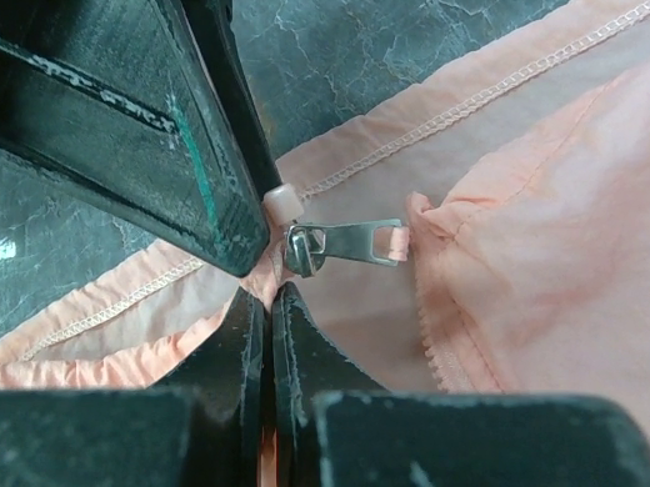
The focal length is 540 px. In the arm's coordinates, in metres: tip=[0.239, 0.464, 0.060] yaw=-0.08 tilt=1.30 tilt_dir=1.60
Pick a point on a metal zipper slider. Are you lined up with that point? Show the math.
Metal zipper slider: at (343, 241)
Going straight down, the gripper lands at: (270, 292)
Error right in the image ≈ 0.023 m
Error up in the image ≈ 0.009 m
Image right, in the arm's axes = (cos(yaw), sin(yaw)) = (cos(-0.08), sin(-0.08)) = (0.997, -0.080)
Image up, in the arm's axes = (-sin(yaw), cos(yaw)) = (0.080, 0.997)
Move = error right · image right + error up · image up = 0.023 · (0.997, -0.080) + 0.009 · (0.080, 0.997) = (0.024, 0.007) m
New position = tip + move = (0.239, 0.464) + (0.024, 0.007) = (0.263, 0.471) m
Distance to move = √(0.024² + 0.007²) = 0.025 m
Lined up (within 0.02 m)? 0.025 ≥ 0.02, so no
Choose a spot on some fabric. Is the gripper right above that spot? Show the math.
Fabric: at (600, 279)
Going straight down, the gripper lands at: (270, 292)
Error right in the image ≈ 0.087 m
Error up in the image ≈ 0.005 m
Image right, in the arm's axes = (cos(yaw), sin(yaw)) = (cos(-0.08), sin(-0.08)) = (0.997, -0.080)
Image up, in the arm's axes = (-sin(yaw), cos(yaw)) = (0.080, 0.997)
Move = error right · image right + error up · image up = 0.087 · (0.997, -0.080) + 0.005 · (0.080, 0.997) = (0.087, -0.002) m
New position = tip + move = (0.239, 0.464) + (0.087, -0.002) = (0.326, 0.462) m
Distance to move = √(0.087² + (-0.002)²) = 0.087 m
Lined up (within 0.02 m)? 0.087 ≥ 0.02, so no
